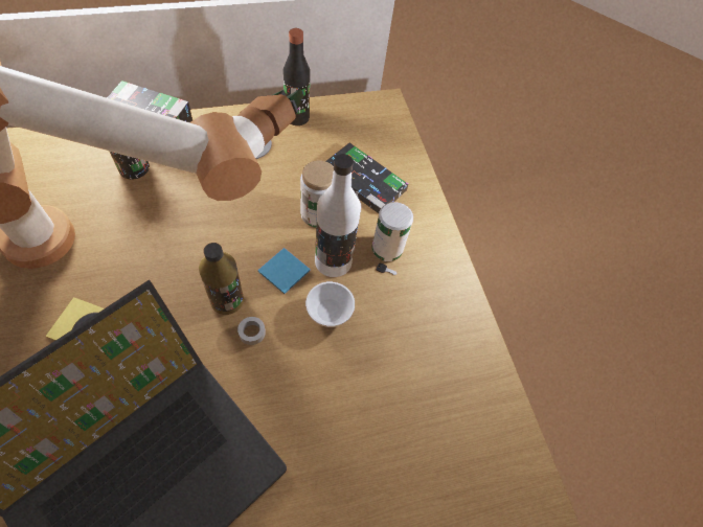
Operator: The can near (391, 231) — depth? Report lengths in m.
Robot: 0.952 meters, roughly.
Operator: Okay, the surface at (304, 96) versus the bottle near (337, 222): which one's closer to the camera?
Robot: The bottle near (337, 222) is nearer the lens.
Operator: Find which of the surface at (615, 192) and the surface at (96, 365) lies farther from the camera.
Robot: Farther: the surface at (615, 192)
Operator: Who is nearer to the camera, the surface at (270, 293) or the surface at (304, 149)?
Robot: That would be the surface at (270, 293).
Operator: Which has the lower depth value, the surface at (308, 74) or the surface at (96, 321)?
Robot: That would be the surface at (96, 321).
